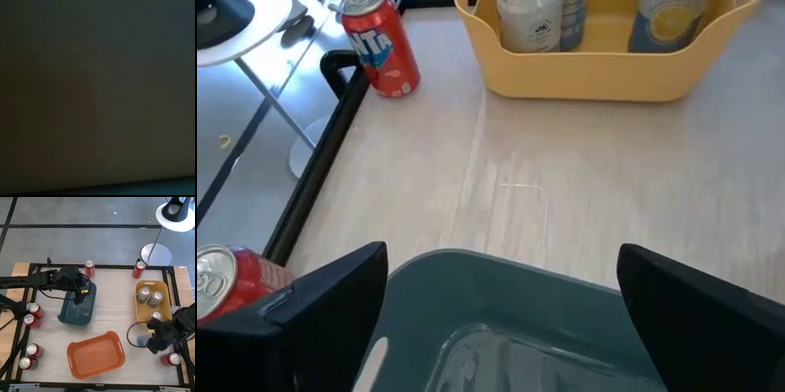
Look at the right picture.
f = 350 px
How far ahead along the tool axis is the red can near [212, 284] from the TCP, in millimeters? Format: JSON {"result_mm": 107}
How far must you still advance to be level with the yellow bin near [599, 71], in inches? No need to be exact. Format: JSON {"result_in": 11}
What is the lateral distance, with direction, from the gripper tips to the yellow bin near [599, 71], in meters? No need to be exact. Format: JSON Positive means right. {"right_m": 0.13}
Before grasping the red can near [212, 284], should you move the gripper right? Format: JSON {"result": false}
